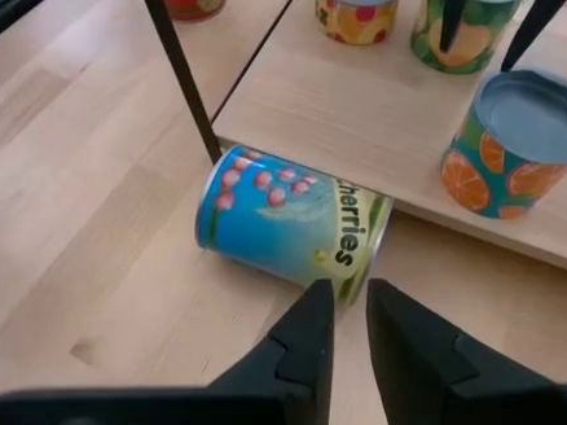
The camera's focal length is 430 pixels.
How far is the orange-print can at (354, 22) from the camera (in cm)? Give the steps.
Physical span ≈ 5.4 cm
Edges: (319, 22), (394, 22)
Apparent span = 394 - 319 = 75 px
Depth = focal length * physical span / apparent span = 430 * 5.4 / 75 = 31.0 cm
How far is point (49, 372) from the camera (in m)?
0.243
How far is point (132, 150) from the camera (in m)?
0.314
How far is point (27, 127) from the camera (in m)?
0.319
